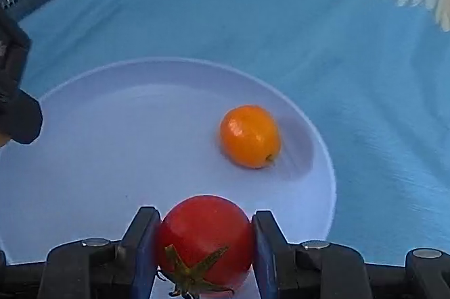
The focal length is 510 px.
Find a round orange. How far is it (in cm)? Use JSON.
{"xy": [247, 129], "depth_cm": 29.4}
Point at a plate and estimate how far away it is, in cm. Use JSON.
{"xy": [130, 133], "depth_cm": 31.8}
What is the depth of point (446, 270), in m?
0.082
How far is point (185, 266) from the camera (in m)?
0.119
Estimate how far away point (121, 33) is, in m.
0.403
